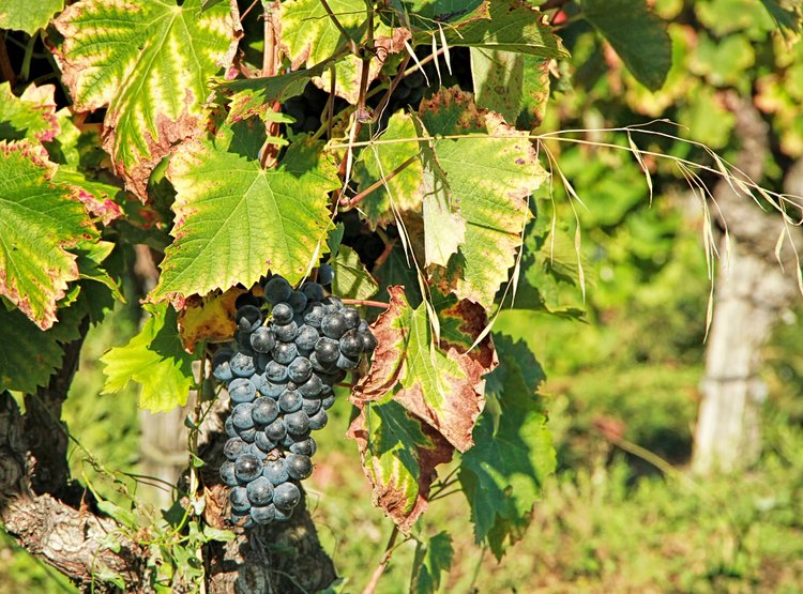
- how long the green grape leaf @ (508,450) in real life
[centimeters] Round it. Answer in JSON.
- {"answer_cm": 15}
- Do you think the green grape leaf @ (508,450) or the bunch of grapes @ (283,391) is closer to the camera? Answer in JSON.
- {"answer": "bunch of grapes"}
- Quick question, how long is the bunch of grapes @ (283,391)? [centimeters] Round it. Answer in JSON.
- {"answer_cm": 15}
